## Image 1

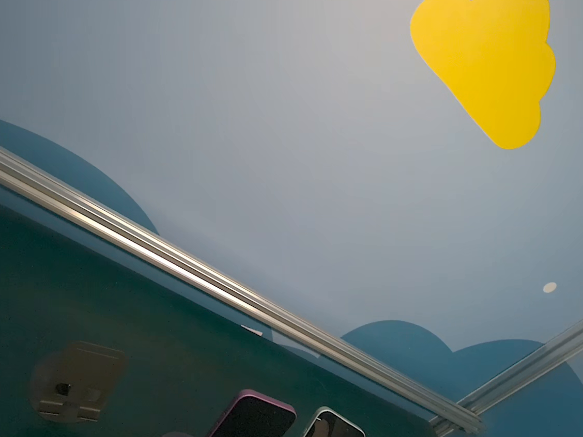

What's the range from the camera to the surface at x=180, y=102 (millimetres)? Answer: 455
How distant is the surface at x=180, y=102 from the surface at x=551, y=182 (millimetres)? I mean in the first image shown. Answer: 566
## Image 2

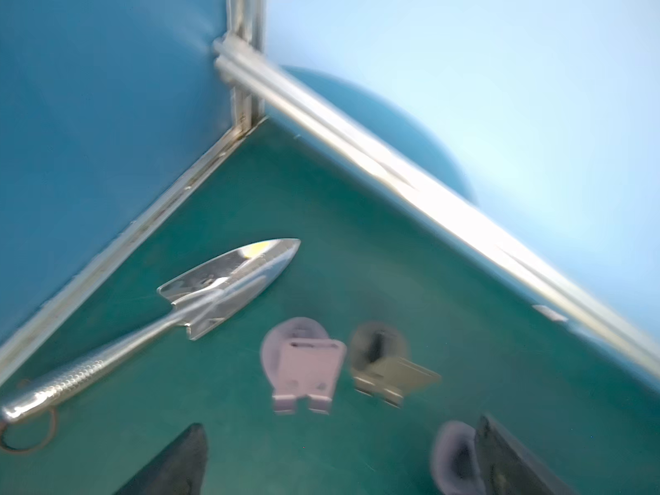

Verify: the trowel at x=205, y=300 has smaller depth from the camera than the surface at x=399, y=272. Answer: yes
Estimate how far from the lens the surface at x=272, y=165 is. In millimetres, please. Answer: 433
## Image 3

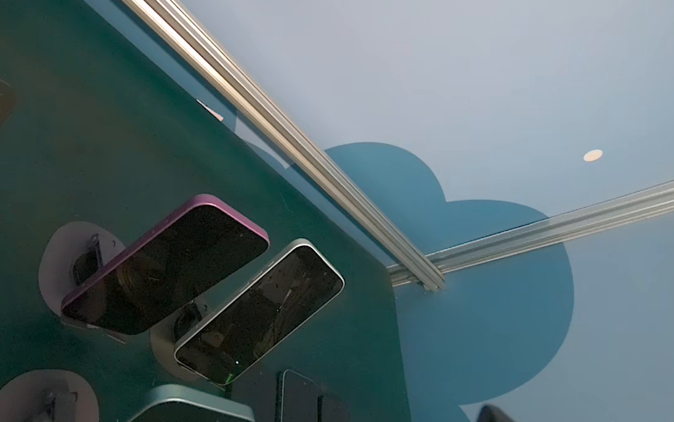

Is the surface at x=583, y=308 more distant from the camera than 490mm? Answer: yes
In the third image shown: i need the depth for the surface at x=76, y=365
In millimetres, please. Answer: 293
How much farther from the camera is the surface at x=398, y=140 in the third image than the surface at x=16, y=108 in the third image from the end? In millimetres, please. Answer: 203
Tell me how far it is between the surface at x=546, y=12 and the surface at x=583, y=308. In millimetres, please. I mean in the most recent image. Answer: 503
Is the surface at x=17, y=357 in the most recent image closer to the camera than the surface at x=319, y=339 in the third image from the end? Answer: yes
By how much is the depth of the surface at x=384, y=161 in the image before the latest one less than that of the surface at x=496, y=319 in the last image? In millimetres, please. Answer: 475
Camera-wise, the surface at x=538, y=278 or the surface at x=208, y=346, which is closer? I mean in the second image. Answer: surface at x=208, y=346
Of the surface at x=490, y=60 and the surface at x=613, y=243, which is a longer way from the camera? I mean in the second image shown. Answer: surface at x=613, y=243
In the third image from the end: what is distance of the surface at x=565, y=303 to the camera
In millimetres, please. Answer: 709
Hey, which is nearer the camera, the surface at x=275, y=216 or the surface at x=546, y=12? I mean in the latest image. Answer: surface at x=546, y=12
